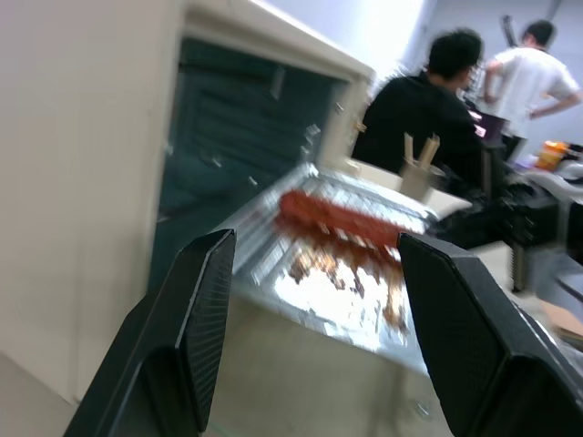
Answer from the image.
The range from the camera to the surface at (211, 237) is 0.10 meters.
The vector from the surface at (283, 351) to the surface at (195, 343) has a length of 0.21 meters.
The camera depth at the surface at (195, 343) is 0.06 meters.
